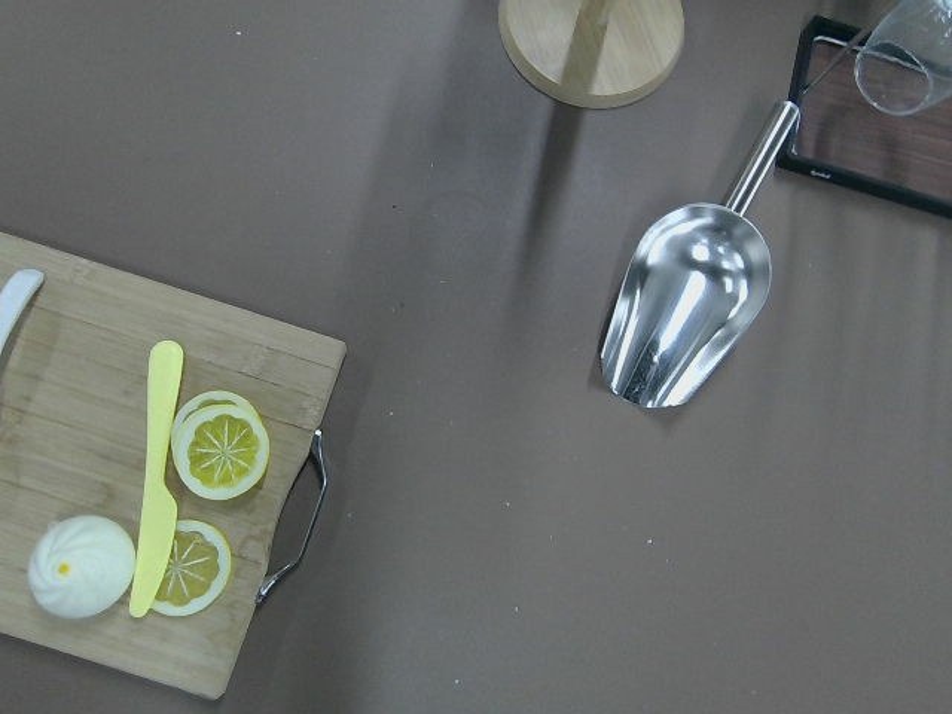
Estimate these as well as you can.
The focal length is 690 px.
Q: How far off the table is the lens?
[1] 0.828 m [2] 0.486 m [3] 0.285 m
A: 2
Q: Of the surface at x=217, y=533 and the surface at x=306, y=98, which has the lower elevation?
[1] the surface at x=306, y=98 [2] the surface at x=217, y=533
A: 1
